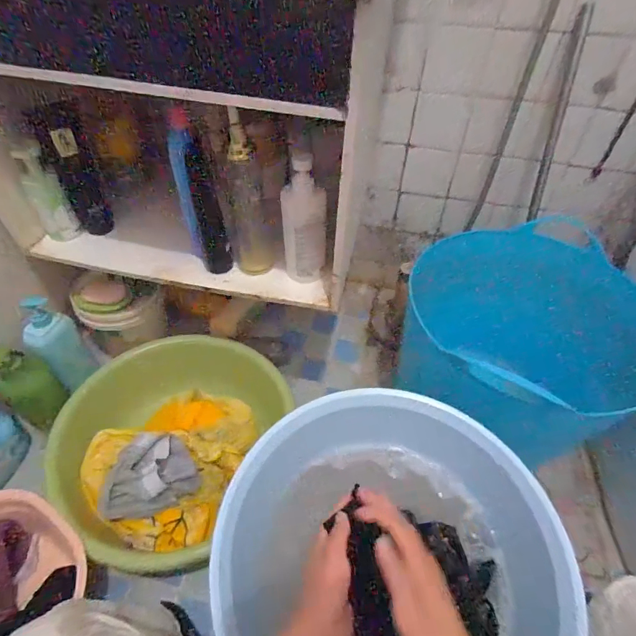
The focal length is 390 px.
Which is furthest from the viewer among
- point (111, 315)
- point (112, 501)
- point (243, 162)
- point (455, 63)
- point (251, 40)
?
point (111, 315)

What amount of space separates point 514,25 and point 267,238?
1.759 feet

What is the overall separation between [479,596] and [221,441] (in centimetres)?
48.1

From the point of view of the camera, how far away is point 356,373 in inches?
38.89

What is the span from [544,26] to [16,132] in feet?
2.711

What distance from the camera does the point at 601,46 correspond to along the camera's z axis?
0.676 m

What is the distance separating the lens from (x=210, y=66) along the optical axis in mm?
397

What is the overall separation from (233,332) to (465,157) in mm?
649

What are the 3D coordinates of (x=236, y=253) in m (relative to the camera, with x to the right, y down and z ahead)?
(-0.135, -0.107, 0.653)

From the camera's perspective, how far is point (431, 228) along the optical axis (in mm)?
977

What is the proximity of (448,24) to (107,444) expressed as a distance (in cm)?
96.8

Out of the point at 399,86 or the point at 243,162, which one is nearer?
the point at 243,162

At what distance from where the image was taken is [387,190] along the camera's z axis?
943mm

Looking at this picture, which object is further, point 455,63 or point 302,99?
point 455,63

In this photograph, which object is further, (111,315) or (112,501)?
(111,315)

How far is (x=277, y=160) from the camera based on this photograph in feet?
1.762

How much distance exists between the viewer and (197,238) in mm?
650

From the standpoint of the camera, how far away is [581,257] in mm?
756

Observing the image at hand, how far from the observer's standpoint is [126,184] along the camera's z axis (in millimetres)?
699

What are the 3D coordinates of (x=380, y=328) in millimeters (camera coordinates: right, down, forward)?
(165, 29, 1039)

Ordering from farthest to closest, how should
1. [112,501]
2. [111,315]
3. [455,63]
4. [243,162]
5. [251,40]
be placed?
[111,315] → [455,63] → [112,501] → [243,162] → [251,40]

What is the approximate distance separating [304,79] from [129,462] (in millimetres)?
615

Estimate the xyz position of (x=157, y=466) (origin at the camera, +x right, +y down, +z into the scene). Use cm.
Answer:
(-25.6, 23.7, 62.8)
